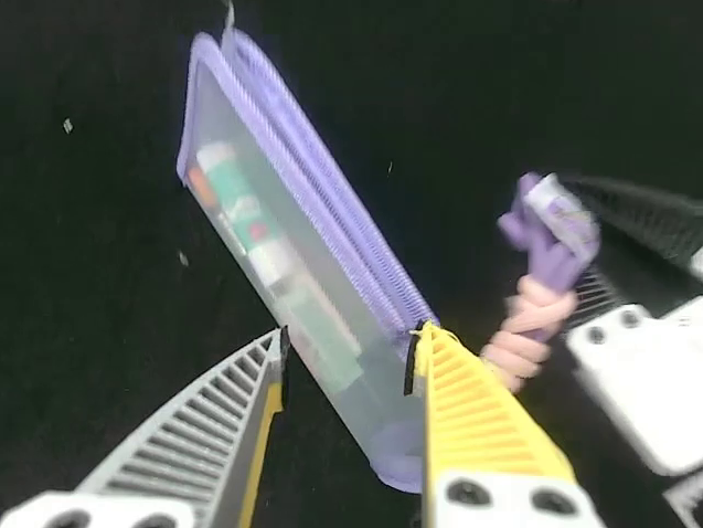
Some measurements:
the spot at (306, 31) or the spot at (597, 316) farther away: The spot at (306, 31).
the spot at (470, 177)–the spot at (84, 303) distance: 26 centimetres.
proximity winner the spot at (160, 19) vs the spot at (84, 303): The spot at (84, 303).
